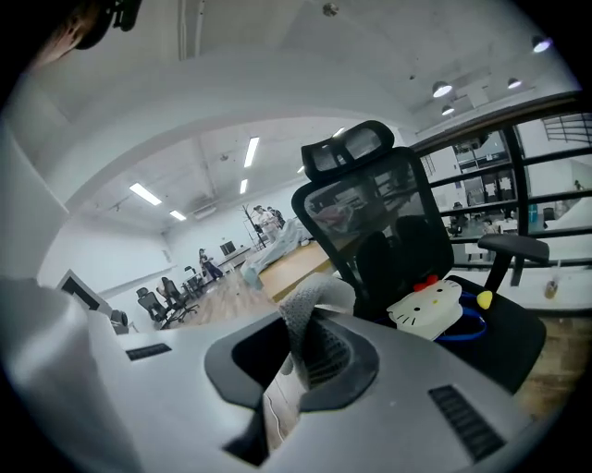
distance from camera to the point at (182, 263) ... 13.0 ft.
estimated depth of the point at (217, 321) ... 6.4 ft.
depth of the point at (359, 198) ... 1.4 ft.
